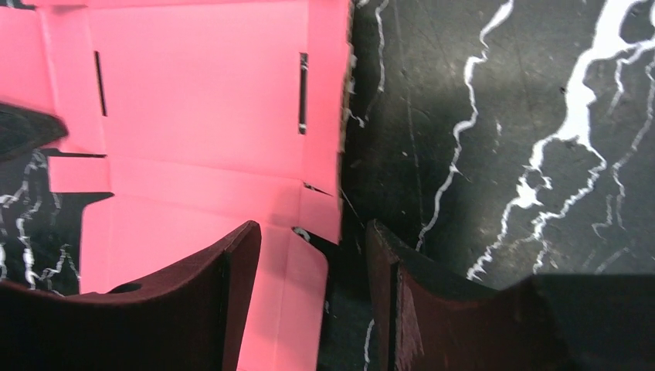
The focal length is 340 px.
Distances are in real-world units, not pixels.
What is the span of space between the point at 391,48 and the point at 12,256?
1.015ft

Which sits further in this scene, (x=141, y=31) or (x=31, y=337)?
(x=141, y=31)

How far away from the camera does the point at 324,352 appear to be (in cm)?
17.6

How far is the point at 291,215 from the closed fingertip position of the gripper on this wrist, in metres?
0.02

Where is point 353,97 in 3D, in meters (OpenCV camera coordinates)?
(0.011, -0.039, 0.143)

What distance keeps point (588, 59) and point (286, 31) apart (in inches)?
4.52

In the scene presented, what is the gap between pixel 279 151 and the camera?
0.16m

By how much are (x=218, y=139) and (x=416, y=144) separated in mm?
97

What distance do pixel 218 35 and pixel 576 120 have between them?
0.15 meters

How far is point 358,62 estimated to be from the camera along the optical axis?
5.50 inches

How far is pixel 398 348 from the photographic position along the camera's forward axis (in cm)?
8.0

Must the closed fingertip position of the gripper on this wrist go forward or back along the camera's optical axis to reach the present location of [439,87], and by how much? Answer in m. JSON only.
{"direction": "back", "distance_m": 0.018}

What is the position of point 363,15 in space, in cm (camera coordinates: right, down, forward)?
(1.4, -7.0, 13.5)

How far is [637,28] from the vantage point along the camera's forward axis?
10.9cm

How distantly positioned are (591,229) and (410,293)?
99mm

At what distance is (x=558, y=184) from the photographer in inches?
4.92

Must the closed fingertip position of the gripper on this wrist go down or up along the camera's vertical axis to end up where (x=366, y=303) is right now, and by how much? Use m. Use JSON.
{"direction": "down", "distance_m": 0.038}

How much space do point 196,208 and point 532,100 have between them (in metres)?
0.17

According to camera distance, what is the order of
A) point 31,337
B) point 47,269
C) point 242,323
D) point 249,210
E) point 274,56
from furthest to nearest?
point 47,269, point 249,210, point 274,56, point 242,323, point 31,337

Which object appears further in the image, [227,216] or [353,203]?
[227,216]

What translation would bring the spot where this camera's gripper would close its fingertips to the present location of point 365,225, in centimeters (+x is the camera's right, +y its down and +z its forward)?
(2.5, -0.1, 0.4)

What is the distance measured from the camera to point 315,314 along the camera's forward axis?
0.17m

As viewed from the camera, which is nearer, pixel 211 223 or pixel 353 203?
pixel 353 203

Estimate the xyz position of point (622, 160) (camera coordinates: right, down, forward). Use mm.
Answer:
(104, -10, 117)

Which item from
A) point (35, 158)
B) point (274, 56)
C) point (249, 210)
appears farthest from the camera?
point (35, 158)

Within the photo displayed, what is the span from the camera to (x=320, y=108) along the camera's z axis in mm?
148

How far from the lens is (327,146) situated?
0.15 m
